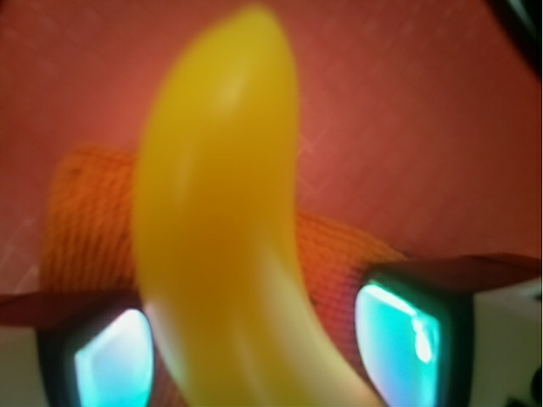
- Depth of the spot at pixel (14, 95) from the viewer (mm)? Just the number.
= 71
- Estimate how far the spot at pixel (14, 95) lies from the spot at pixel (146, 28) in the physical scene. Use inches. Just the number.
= 1.6
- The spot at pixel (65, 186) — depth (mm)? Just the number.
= 75
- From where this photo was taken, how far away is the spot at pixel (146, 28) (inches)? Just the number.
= 3.0
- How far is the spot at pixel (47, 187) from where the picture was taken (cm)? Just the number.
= 7.4
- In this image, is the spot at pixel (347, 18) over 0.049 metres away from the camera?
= Yep
